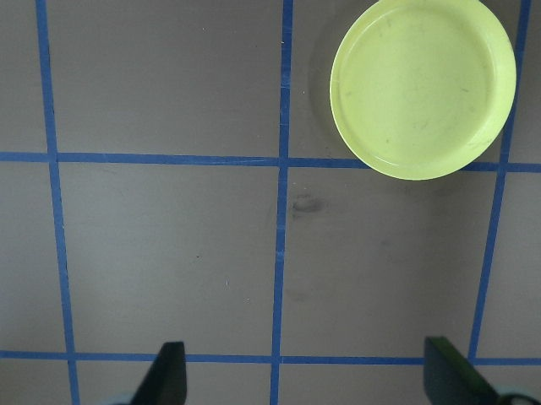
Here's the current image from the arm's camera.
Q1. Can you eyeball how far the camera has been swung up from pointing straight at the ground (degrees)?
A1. 13

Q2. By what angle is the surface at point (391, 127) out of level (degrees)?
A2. 1

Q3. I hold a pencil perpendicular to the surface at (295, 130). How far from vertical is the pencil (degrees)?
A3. 0

